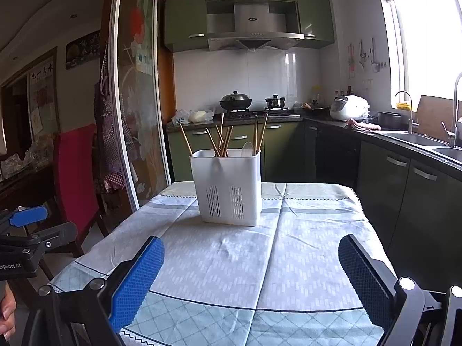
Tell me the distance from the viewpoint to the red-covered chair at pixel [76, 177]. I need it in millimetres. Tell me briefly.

Close to 897 mm.

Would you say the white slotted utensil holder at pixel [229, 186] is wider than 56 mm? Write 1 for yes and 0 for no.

1

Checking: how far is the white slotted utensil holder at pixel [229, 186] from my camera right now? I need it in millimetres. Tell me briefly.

The depth is 428 mm.

